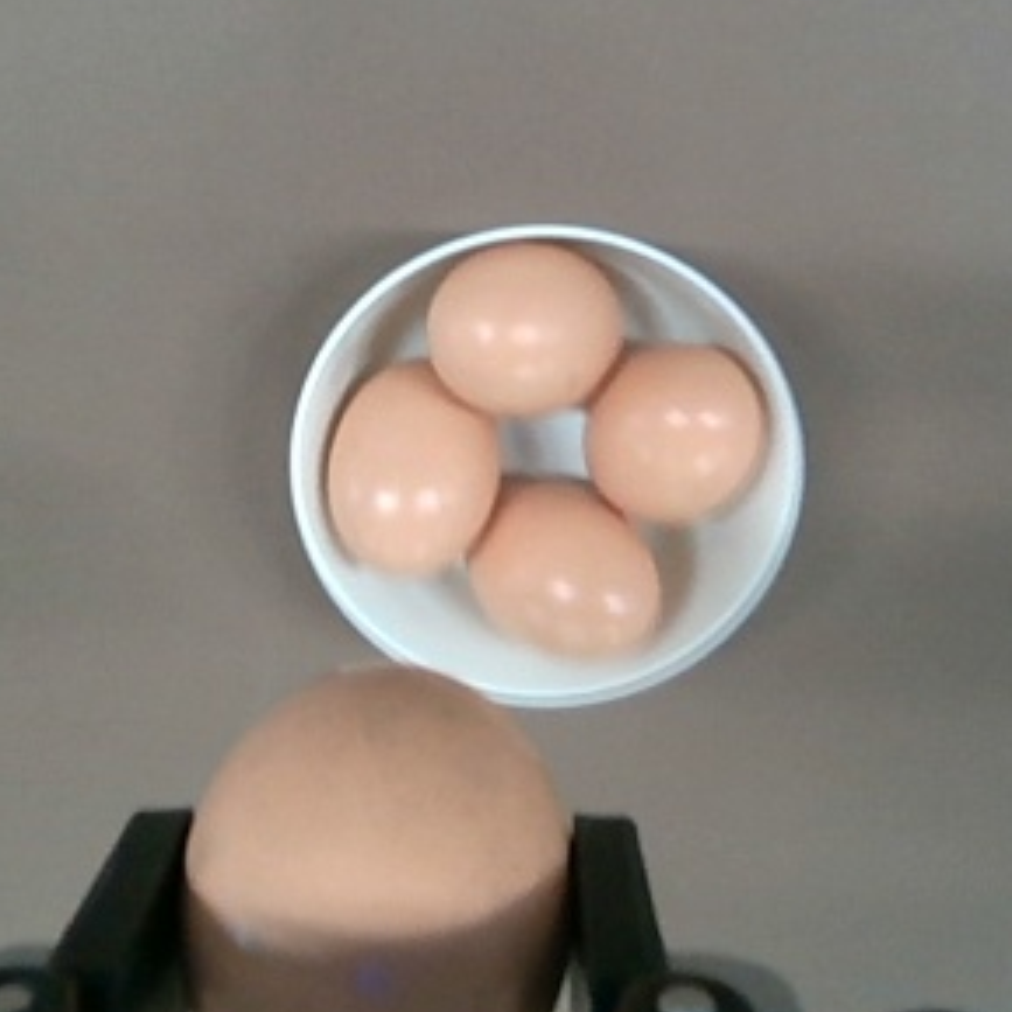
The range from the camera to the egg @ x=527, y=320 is 29.9 cm.
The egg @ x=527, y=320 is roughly 4.4 cm across.
